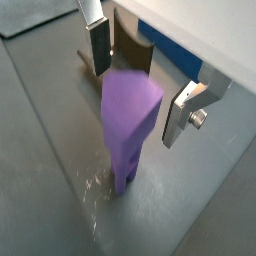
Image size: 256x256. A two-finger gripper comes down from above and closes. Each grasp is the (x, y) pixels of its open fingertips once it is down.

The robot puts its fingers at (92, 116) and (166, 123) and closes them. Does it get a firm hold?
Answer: Yes

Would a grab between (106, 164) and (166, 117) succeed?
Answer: Yes

